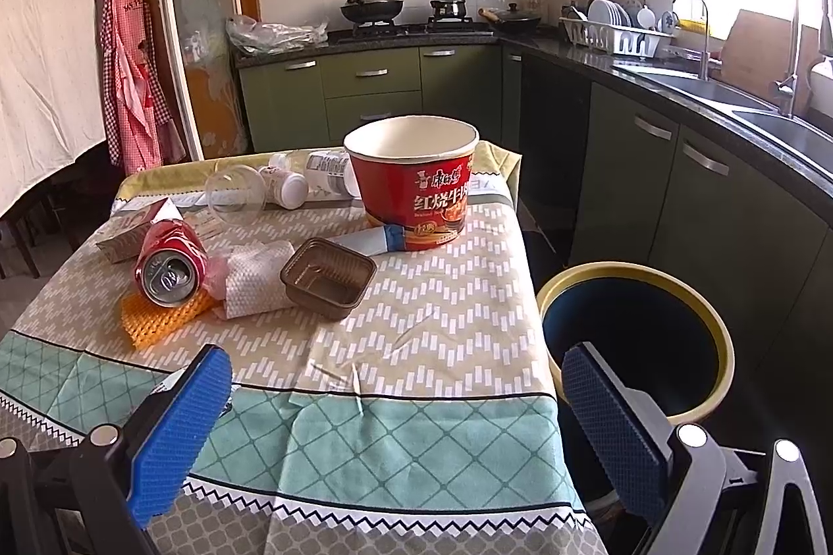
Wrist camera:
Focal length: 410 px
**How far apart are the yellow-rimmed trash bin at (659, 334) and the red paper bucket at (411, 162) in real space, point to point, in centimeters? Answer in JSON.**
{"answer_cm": 36.9}

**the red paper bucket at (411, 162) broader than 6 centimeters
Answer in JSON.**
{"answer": true}

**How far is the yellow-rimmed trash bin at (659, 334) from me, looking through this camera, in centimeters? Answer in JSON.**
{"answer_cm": 40.9}

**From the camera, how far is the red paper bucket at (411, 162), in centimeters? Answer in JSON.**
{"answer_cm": 35.1}

